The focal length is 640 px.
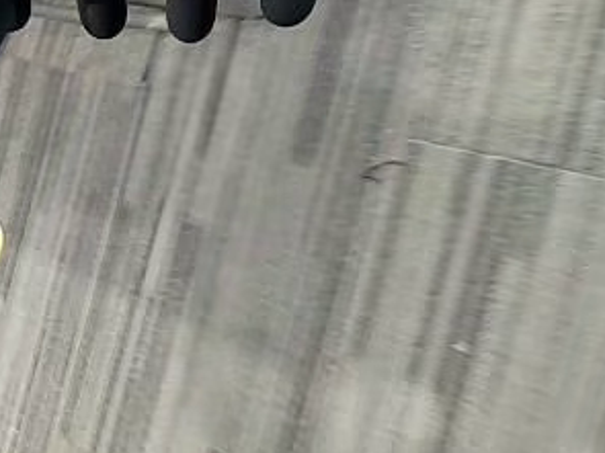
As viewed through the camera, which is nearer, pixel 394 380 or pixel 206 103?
pixel 394 380

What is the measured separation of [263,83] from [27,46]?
0.394 m

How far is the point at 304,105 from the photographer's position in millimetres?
705

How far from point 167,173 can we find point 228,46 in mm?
167

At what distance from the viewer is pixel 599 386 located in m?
0.604

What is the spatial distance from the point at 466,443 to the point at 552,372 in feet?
0.315

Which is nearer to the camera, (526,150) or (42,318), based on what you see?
(526,150)

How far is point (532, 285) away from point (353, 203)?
0.545 feet

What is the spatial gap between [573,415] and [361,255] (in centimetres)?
20.8

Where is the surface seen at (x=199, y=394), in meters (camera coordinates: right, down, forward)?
(-0.116, 0.191, 0.739)

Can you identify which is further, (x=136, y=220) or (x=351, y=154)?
(x=136, y=220)

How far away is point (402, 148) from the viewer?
2.185 ft

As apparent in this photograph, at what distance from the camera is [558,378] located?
0.615 m

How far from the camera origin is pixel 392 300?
2.180 ft

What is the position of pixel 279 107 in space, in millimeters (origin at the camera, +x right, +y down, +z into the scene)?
(-24, -130, 714)

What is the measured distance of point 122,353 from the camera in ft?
2.568

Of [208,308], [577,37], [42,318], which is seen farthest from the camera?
[42,318]

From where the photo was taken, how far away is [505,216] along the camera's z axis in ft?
2.078

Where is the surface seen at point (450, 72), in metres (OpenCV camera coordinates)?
(0.133, -0.146, 0.653)

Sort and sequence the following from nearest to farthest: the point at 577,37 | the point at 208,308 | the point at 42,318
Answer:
the point at 577,37 < the point at 208,308 < the point at 42,318

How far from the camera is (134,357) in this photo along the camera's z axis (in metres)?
0.776

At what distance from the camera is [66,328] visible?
32.10 inches

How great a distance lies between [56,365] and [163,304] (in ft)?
0.628
